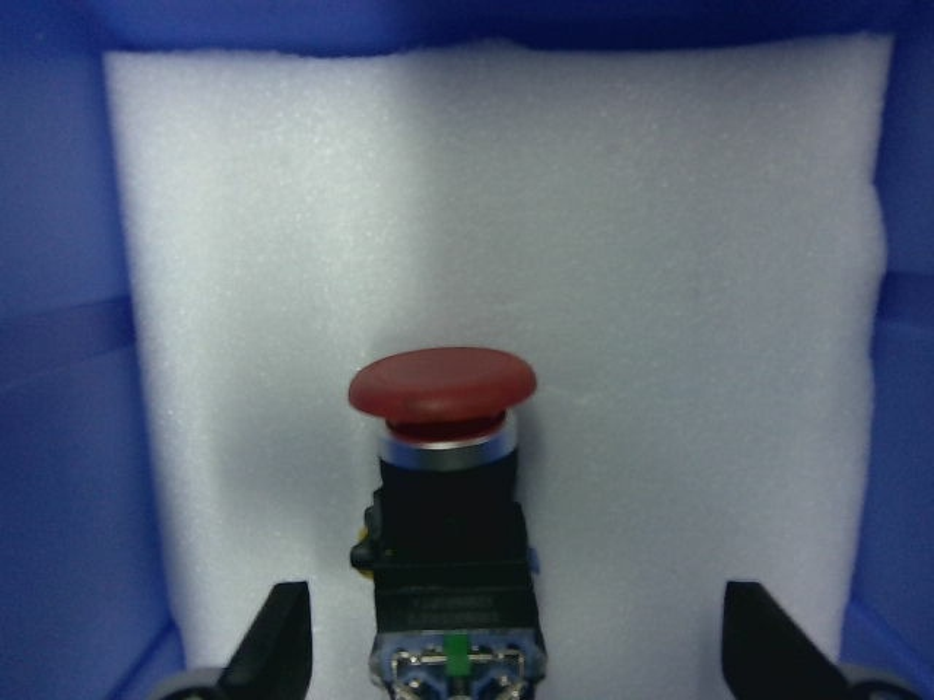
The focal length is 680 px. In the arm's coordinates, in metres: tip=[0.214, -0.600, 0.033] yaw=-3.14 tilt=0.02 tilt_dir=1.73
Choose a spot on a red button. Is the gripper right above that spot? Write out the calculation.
Red button: pixel (419, 390)
Spot straight below the gripper: (523, 595)
Gap right in the picture ≈ -0.021 m
Gap up in the picture ≈ 0.054 m
Picture right, in the arm's axes = (cos(yaw), sin(yaw)) = (cos(-3.14), sin(-3.14)) = (-1.000, -0.002)
Picture up, in the arm's axes = (-sin(yaw), cos(yaw)) = (0.002, -1.000)
Move = gap right * picture right + gap up * picture up = -0.021 * (-1.000, -0.002) + 0.054 * (0.002, -1.000) = (0.021, -0.054) m
Goal = tip + move = (0.214, -0.600) + (0.021, -0.054) = (0.235, -0.654) m
Length of the move = sqrt(0.021^2 + (-0.054)^2) = 0.058 m
Lined up (within 0.02 m)? 0.058 >= 0.02, so no
